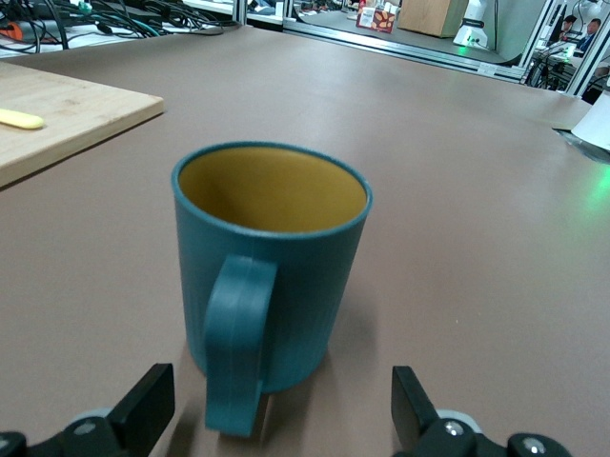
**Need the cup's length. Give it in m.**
0.114 m.

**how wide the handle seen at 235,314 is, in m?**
0.017 m.

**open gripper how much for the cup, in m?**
0.068 m.

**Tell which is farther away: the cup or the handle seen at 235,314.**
The cup.

